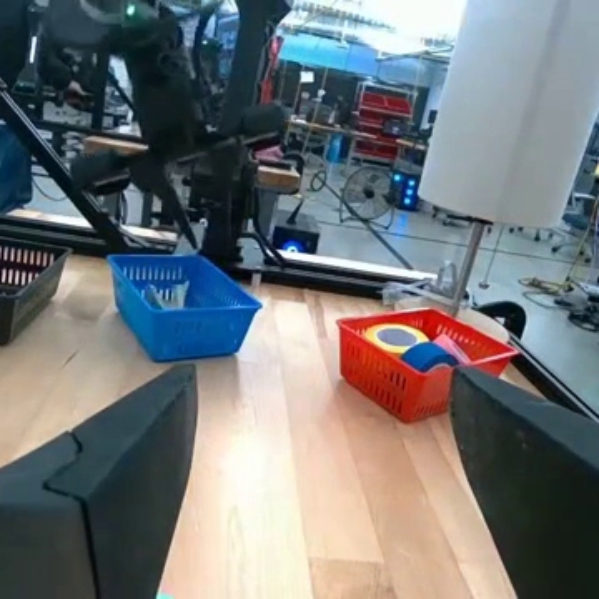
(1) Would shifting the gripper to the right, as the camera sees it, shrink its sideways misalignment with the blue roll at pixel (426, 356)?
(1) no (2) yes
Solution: 2
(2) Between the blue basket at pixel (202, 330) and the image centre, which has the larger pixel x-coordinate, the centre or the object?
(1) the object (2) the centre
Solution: 2
